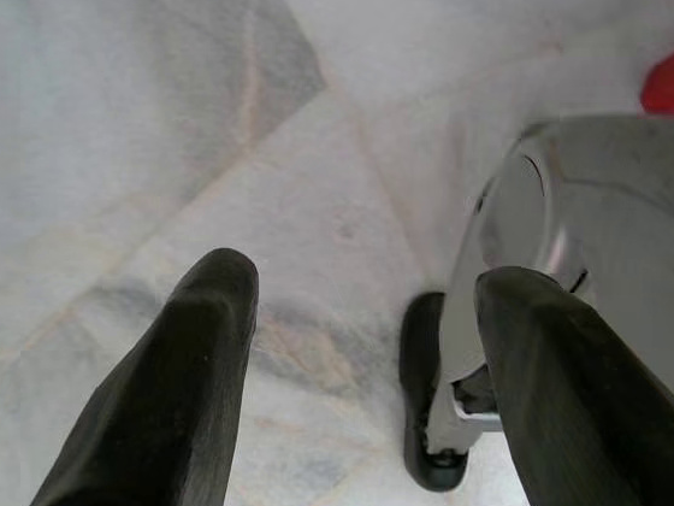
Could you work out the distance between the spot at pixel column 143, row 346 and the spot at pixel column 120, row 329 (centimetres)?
49.8 cm

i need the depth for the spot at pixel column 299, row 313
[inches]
20.8 in

